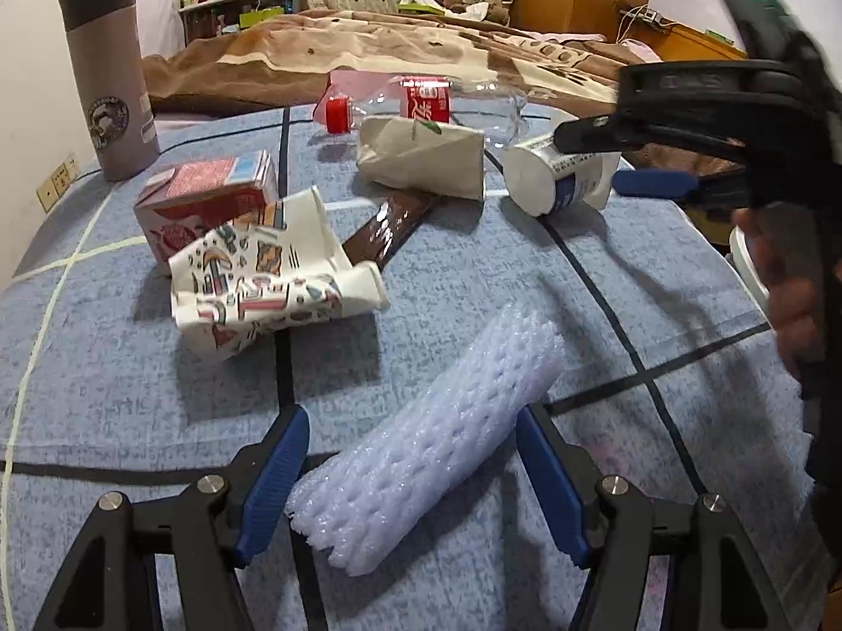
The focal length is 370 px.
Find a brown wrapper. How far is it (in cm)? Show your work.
Position in the image: (392, 229)
Edge pixels: (376, 214), (407, 240)
Span in pixels = √((407 − 376)² + (240 − 214)²) = 40 px
True span ≈ 2.3 cm
Depth = focal length × true span ÷ span in pixels = 370 × 2.3 ÷ 40 = 21.3 cm
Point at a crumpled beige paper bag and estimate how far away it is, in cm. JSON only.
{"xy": [423, 156], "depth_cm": 20.4}
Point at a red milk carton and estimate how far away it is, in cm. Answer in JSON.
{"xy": [205, 199], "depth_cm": 14.5}
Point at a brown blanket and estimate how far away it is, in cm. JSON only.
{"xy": [386, 42], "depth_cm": 74.8}
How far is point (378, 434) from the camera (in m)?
0.11
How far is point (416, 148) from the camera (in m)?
0.20
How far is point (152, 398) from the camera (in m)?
0.13
